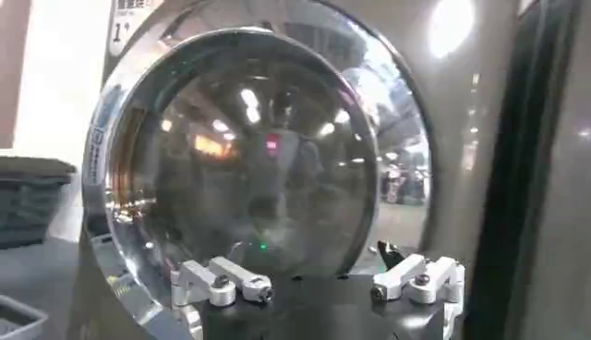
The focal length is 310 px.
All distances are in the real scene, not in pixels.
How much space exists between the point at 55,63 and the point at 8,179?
0.742 m

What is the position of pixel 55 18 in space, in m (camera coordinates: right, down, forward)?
(-1.374, -0.891, 1.710)

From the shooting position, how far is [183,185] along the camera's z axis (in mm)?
530

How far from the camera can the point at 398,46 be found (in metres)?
0.424

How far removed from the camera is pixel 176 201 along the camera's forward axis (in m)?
0.534

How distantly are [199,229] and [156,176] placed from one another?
0.120m

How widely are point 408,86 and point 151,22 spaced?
0.438 meters

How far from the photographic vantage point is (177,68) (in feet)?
1.585

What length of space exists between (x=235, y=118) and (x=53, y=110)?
1848 mm

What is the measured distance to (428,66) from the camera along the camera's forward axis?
426mm

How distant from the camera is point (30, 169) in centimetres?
149.5

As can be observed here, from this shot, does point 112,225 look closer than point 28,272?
Yes

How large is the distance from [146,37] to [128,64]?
0.166ft

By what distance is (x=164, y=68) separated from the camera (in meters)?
0.480

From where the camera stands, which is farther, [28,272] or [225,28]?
[28,272]

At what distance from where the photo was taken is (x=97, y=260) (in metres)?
0.496

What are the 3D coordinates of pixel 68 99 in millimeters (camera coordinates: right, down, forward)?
(-1308, -435, 1718)

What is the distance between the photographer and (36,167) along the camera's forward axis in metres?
1.524

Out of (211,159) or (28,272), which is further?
(28,272)

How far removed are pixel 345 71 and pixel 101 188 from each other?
1.404ft

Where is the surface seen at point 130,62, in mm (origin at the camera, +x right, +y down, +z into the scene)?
(-266, -179, 479)
